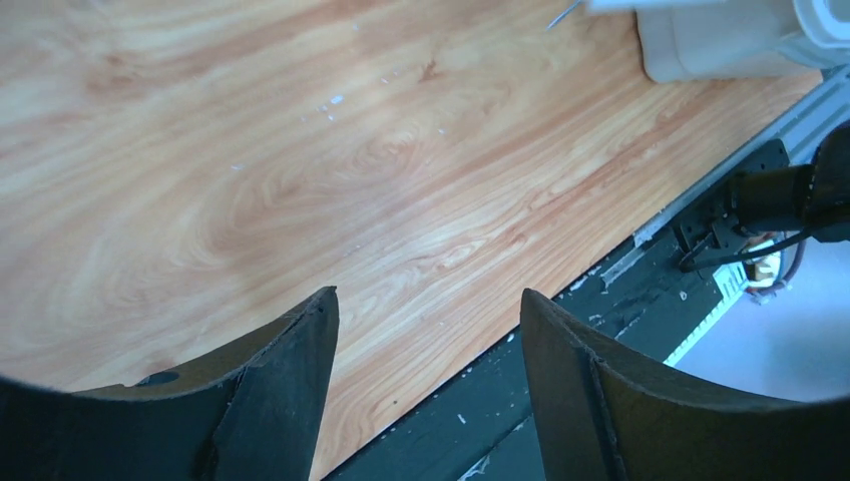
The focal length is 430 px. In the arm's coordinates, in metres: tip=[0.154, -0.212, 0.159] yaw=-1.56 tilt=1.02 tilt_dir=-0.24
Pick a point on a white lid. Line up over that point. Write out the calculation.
White lid: pixel (830, 20)
Going straight down, the gripper lands at: (343, 286)
Offset right in the picture ≈ 0.275 m
Offset up in the picture ≈ 0.174 m
Picture right, in the arm's axes = (cos(yaw), sin(yaw)) = (cos(-1.56), sin(-1.56)) = (0.011, -1.000)
Picture up, in the arm's axes = (-sin(yaw), cos(yaw)) = (1.000, 0.011)
Move = offset right × picture right + offset up × picture up = 0.275 × (0.011, -1.000) + 0.174 × (1.000, 0.011) = (0.177, -0.273) m
New position = tip + move = (0.154, -0.212) + (0.177, -0.273) = (0.331, -0.485) m
Distance to move = √(0.177² + (-0.273)²) = 0.325 m
Lined up before the move (within 0.02 m)? 0.325 ≥ 0.02, so no
